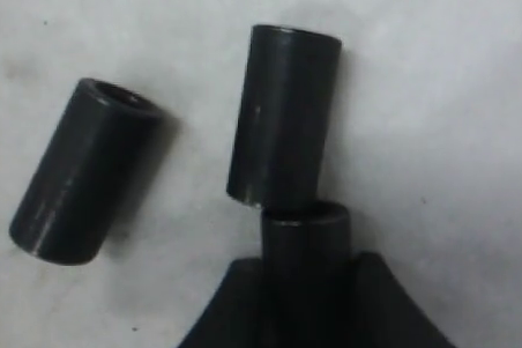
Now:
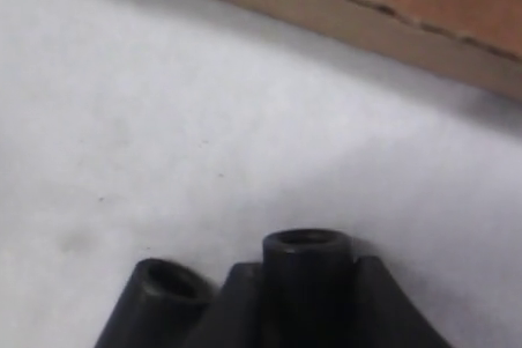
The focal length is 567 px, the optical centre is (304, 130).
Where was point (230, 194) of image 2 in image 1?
[180, 12]
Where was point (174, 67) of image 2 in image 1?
out of view
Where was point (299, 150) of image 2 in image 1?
out of view
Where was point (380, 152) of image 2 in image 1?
out of view
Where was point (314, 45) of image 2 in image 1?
out of view
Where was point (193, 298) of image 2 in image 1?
[143, 114]
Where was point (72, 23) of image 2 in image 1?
out of view
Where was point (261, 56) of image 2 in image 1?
out of view
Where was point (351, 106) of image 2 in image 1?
out of view
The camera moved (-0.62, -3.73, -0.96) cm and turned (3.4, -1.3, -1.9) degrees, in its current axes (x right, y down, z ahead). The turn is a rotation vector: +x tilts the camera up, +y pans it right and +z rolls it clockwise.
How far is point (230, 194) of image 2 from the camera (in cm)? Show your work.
In image 1: (180, 12)
Lens distortion: small
Without the rotation = (180, 12) rotated by (-3.4, 1.3, 1.9) degrees = (198, 43)
Disparity in y = 43 − 194 = -151 px
Pixels from centre = 43 − 130 = -87 px
Depth = (focal length × move down − pixels from centre × move ahead) / disparity = (567 × (-3.73) − (-87) × (-0.96)) / (-151) = (-2114.91 − 83.52) / (-151) = -2198.43 / (-151) = 14.6 cm
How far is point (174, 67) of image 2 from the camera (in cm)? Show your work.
In image 1: out of view, so can't triangulate
Estimated depth ≈ 14.5 cm
